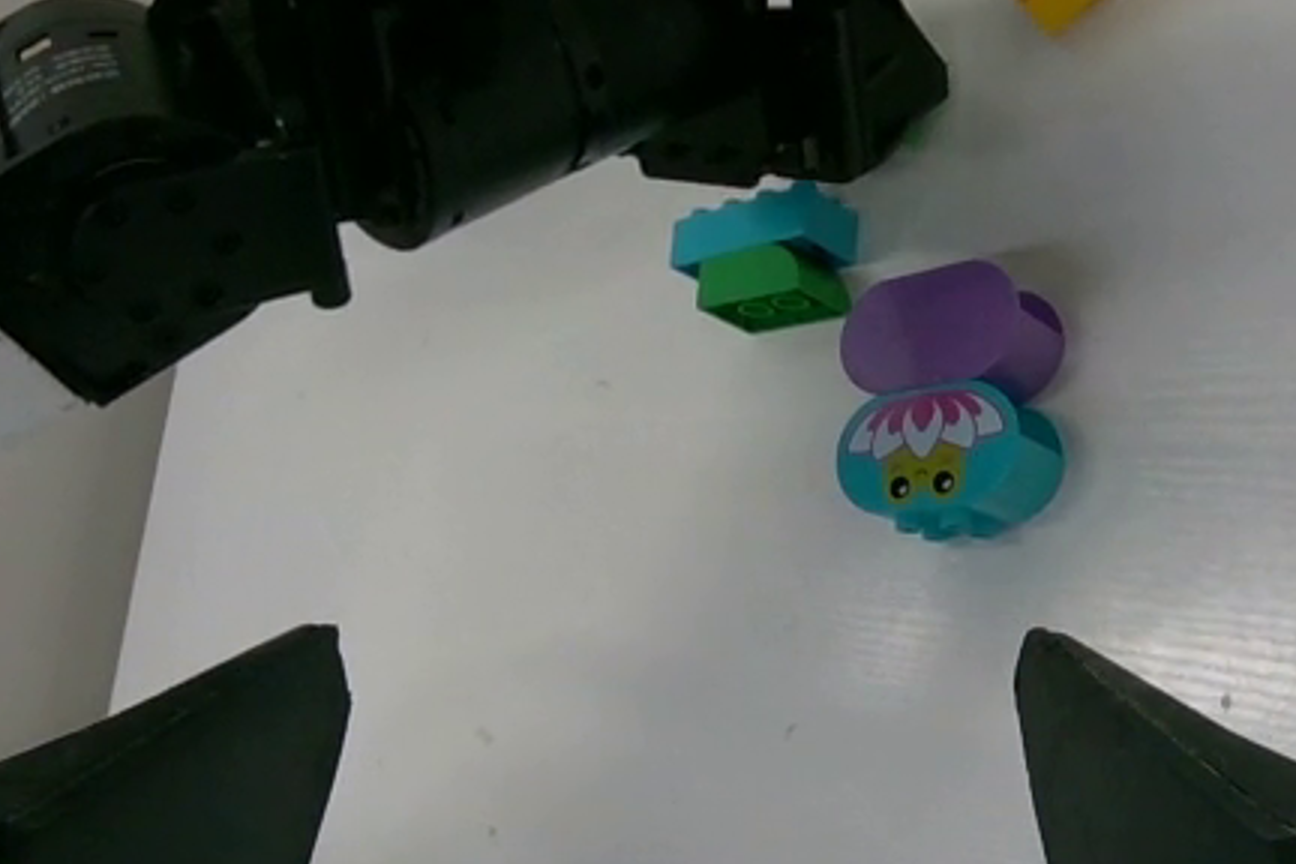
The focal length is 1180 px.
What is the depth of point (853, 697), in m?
0.39
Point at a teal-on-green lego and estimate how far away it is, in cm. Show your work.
Position in the image: (799, 217)
Opposite edges: (672, 232), (855, 224)
Span in the image = √((855 − 672)² + (232 − 224)²) = 183 px
Actual span ≈ 6.9 cm
Distance from the camera = focal length × actual span ÷ span in the image = 1180 × 6.9 ÷ 183 = 44.5 cm
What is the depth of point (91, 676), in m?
0.80
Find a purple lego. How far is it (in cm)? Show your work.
Position in the image: (952, 322)
Opposite edges: (848, 322), (1064, 335)
Span in the image = √((1064 − 848)² + (335 − 322)²) = 216 px
Actual span ≈ 6.7 cm
Distance from the camera = focal length × actual span ÷ span in the image = 1180 × 6.7 ÷ 216 = 36.6 cm
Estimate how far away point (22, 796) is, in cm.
9.0
